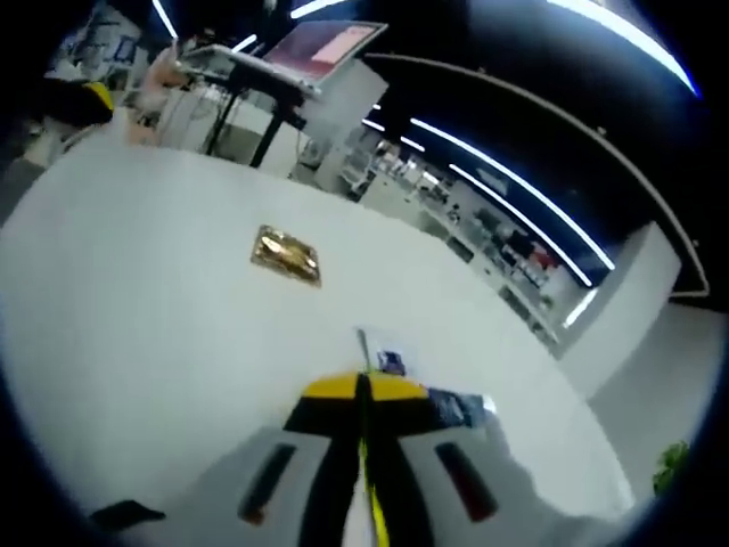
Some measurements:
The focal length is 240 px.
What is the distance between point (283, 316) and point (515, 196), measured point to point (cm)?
529.7
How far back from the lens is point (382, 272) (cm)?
32.2
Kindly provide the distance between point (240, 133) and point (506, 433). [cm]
196.7
